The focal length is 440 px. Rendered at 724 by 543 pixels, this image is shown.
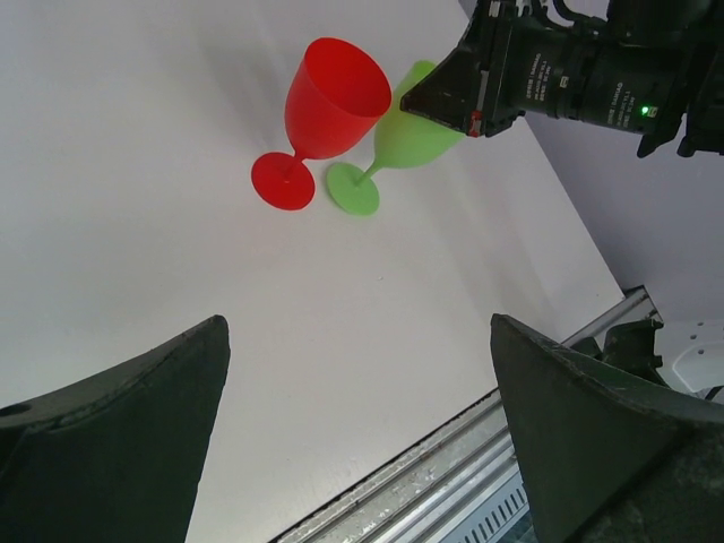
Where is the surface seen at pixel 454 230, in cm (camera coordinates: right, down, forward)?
(12.2, -5.8, 60.3)

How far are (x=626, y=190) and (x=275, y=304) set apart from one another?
25.40 inches

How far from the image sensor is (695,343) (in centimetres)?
43.9

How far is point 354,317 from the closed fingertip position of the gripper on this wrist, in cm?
33.4

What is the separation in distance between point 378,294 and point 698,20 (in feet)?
1.165

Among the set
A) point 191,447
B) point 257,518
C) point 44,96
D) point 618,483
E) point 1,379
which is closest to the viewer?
point 618,483

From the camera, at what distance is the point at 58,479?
6.6 cm

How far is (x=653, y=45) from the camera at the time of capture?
0.256 metres

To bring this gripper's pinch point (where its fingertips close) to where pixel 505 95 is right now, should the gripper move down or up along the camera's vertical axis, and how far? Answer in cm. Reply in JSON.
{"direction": "up", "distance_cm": 15.1}

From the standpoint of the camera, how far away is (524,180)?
0.726 metres

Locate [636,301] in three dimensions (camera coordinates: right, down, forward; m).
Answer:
(0.466, 0.050, 0.750)

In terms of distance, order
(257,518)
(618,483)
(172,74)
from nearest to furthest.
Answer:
1. (618,483)
2. (257,518)
3. (172,74)

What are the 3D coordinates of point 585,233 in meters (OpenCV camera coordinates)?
(0.379, -0.067, 0.755)

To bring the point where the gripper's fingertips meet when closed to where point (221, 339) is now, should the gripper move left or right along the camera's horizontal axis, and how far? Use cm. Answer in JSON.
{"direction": "left", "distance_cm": 4.4}

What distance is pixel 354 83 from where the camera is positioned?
1.322 feet

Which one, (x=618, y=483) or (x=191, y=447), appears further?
(x=191, y=447)

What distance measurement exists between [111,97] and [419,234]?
0.373 meters

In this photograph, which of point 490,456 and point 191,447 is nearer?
point 191,447

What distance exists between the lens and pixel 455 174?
25.48 inches

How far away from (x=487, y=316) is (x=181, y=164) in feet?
1.332

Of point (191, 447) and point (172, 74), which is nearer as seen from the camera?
point (191, 447)

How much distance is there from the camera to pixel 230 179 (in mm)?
470

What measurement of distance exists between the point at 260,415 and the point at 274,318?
93 millimetres

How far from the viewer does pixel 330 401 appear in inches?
17.14

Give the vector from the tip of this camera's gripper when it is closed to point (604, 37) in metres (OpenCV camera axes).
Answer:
(0.156, -0.169, 0.130)

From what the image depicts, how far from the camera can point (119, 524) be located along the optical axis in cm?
8.3

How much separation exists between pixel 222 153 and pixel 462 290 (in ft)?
1.093
